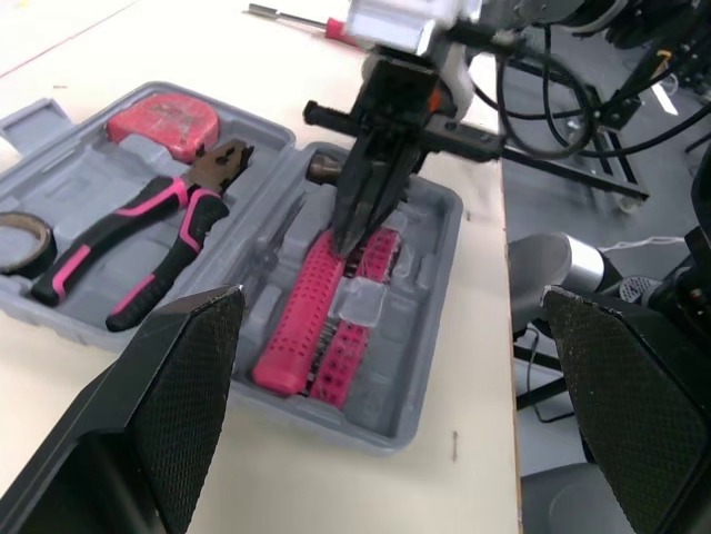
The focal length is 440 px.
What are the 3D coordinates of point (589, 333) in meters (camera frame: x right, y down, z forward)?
(0.046, 0.014, 0.085)

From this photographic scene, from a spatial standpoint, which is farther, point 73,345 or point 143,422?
point 73,345

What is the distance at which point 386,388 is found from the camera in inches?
8.57

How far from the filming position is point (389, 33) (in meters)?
0.173

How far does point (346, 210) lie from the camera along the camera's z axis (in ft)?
0.767

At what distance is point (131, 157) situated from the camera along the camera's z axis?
0.273 meters

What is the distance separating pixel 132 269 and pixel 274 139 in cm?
14.3

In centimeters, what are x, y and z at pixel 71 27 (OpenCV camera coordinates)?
(-24.8, -20.6, 38.4)

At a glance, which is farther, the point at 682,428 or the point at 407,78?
the point at 407,78

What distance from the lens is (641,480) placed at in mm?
69

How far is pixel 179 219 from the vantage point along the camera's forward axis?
25.5cm

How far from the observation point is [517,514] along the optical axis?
0.666ft

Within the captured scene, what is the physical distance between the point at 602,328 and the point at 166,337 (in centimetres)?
7.6

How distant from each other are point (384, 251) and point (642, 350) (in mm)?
199

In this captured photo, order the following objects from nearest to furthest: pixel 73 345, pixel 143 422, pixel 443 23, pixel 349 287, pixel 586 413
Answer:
pixel 143 422 → pixel 586 413 → pixel 443 23 → pixel 73 345 → pixel 349 287

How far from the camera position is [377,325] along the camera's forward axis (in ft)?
0.777

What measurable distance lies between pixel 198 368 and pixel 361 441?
0.129 m

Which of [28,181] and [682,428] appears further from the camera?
[28,181]

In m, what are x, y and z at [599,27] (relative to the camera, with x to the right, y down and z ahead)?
(0.161, -0.155, 0.288)

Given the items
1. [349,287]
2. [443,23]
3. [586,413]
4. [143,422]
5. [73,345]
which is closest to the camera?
[143,422]

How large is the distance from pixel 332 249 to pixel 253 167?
9.2cm

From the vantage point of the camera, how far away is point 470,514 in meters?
0.197

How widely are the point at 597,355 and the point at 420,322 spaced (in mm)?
161
